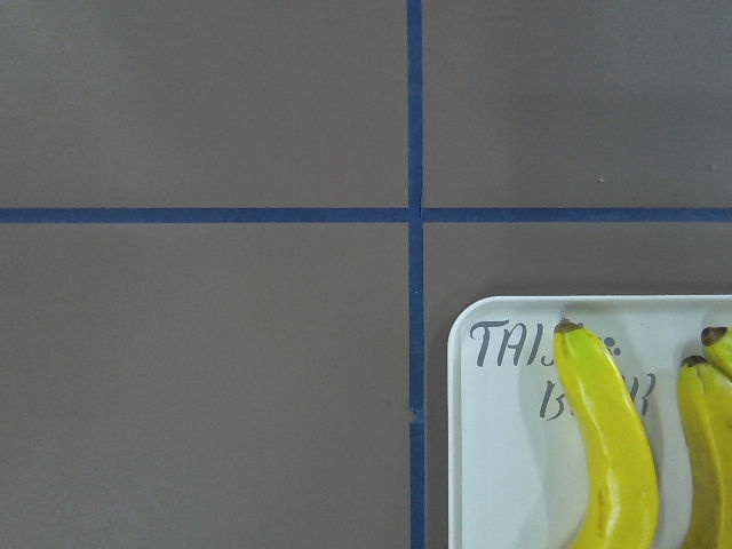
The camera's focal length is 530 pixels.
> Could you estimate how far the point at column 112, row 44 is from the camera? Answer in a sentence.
The range from the camera to the point at column 112, row 44 is 347 millimetres.
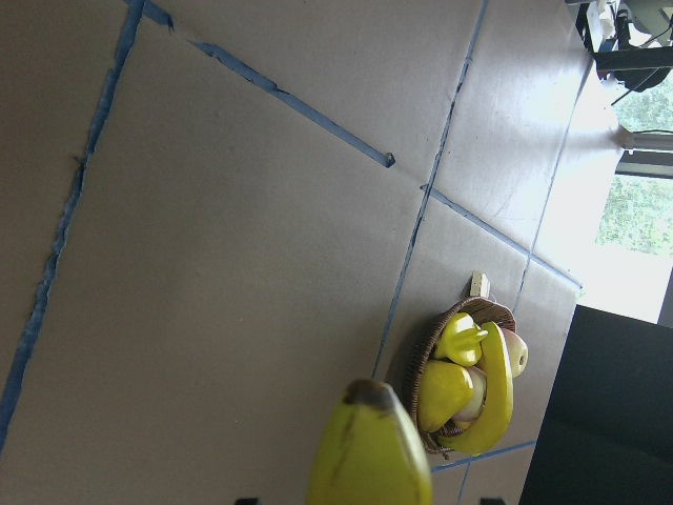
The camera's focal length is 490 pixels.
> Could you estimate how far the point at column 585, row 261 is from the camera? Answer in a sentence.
The range from the camera to the point at column 585, row 261 is 1191 millimetres.
